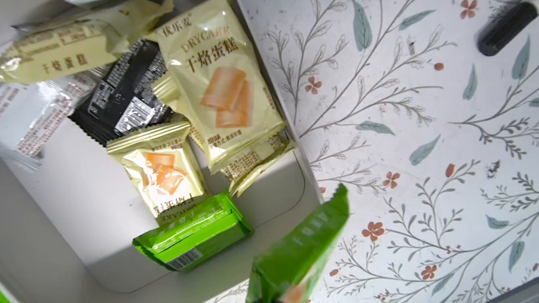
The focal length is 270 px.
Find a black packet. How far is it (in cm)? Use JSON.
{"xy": [120, 108], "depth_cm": 17.3}
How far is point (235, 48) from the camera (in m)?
0.151
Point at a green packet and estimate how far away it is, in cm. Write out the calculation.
Location: (211, 227)
Edge pixels: (152, 259), (239, 212)
Span in pixels = sqrt((239 - 152)^2 + (259 - 212)^2) = 99 px
Physical span: about 7.0 cm
Depth = focal length * physical span / span in pixels = 270 * 7.0 / 99 = 19.1 cm
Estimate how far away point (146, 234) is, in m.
0.190
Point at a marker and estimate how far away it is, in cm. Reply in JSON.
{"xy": [537, 0], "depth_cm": 19.5}
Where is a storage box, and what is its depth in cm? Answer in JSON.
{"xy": [49, 226], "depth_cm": 19.7}
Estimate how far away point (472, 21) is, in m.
0.207
